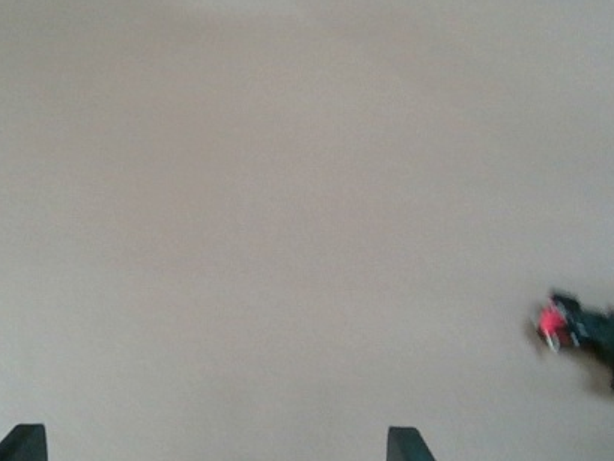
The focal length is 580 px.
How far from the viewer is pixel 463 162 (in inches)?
17.23

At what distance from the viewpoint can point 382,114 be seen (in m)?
0.465

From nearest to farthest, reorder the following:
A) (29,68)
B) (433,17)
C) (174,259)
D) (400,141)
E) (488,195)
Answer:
(174,259) < (488,195) < (400,141) < (29,68) < (433,17)

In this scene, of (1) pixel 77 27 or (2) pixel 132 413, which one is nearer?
(2) pixel 132 413

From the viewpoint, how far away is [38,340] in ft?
1.151

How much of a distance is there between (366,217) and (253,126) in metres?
0.120

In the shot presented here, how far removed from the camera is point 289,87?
1.579 ft

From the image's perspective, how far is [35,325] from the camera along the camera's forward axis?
1.168 feet

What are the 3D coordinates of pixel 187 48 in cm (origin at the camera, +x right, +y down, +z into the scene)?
(-10.6, -16.2, 50.9)

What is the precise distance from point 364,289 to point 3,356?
9.10 inches

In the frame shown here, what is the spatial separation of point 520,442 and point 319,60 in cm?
33.2

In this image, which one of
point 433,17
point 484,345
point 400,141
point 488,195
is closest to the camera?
point 484,345

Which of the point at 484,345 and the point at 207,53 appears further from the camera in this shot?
the point at 207,53

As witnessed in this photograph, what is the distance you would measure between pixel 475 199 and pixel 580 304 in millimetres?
101

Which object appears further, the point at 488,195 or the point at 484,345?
the point at 488,195

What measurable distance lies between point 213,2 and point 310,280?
314 mm

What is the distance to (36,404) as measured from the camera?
32.8 centimetres

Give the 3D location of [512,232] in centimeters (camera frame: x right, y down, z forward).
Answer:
(13.7, 0.2, 40.3)

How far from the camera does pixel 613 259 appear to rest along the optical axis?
15.44 inches

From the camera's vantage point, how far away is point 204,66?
0.495 metres

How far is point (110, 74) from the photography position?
490 millimetres

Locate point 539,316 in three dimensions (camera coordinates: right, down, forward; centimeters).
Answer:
(14.2, 5.3, 36.8)

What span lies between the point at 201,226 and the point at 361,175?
0.122 metres
